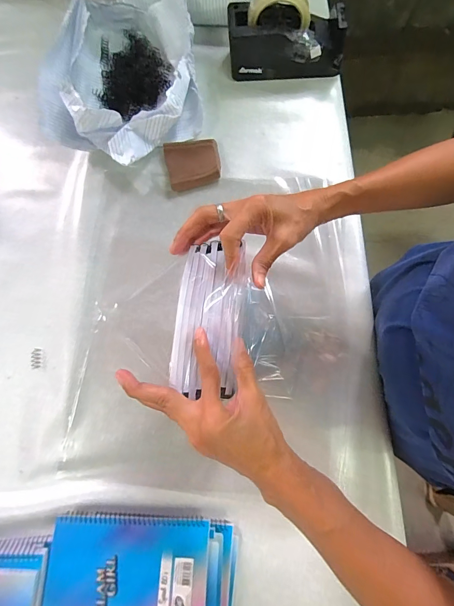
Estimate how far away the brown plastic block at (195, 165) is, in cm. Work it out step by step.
Opposite edges: (165, 165), (220, 165)
Real span ~ 9.6 cm
Span in the image = 220 - 165 = 55 px
Focal length ~ 330 px
Depth = focal length * real span / span in the image = 330 * 9.6 / 55 = 57.6 cm
